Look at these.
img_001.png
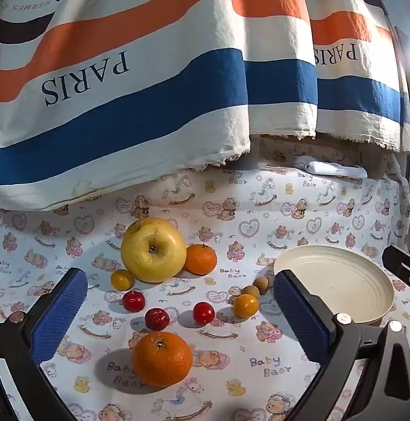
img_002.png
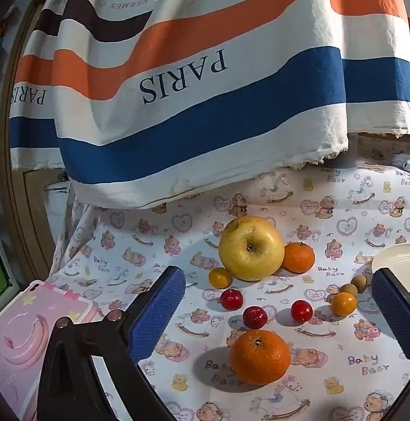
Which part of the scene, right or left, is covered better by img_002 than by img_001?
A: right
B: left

B

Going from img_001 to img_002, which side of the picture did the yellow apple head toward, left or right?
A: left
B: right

B

